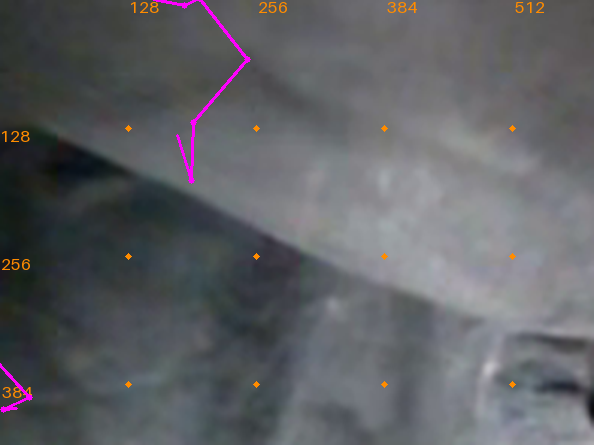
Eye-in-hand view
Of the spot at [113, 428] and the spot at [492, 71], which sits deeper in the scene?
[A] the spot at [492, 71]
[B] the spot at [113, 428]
[B] the spot at [113, 428]
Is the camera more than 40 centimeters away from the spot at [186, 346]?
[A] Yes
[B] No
[B] No
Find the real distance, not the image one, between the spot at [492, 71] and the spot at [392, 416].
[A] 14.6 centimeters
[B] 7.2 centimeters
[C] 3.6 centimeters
[B] 7.2 centimeters
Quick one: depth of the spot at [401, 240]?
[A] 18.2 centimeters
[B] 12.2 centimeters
[A] 18.2 centimeters
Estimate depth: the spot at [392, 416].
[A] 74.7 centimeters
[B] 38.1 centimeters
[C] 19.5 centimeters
[C] 19.5 centimeters
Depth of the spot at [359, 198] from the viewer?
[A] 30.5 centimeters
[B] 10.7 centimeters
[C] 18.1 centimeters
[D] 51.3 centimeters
[C] 18.1 centimeters
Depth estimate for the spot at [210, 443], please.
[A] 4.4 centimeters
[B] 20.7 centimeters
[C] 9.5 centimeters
[B] 20.7 centimeters
